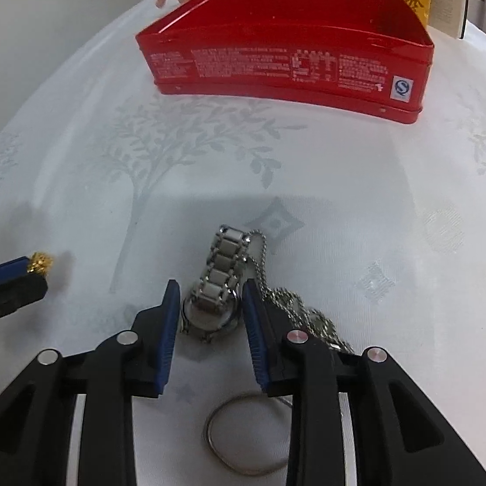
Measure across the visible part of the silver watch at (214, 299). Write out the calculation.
True span ≈ 5.5 cm
Opposite edges: (198, 338), (244, 232)
Apparent span = sqrt((244 - 198)^2 + (338 - 232)^2) = 116 px
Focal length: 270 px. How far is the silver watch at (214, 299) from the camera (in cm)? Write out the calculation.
Distance from the camera = focal length * true span / apparent span = 270 * 5.5 / 116 = 12.8 cm
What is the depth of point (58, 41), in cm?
80.8
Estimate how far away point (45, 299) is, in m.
0.160
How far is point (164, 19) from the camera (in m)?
0.221
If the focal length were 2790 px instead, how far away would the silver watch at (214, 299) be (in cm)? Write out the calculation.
Distance from the camera = focal length * true span / apparent span = 2790 * 5.5 / 116 = 132.3 cm
